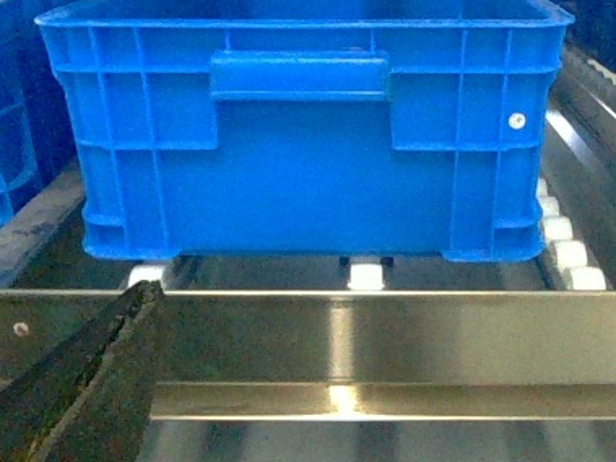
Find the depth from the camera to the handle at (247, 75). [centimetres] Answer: About 37.4 centimetres
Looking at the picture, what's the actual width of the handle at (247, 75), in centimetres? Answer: About 2.7 centimetres
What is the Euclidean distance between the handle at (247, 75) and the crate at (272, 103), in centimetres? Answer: About 2.7 centimetres
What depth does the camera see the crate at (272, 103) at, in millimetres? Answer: About 394 millimetres
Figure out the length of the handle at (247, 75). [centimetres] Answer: About 10.1 centimetres
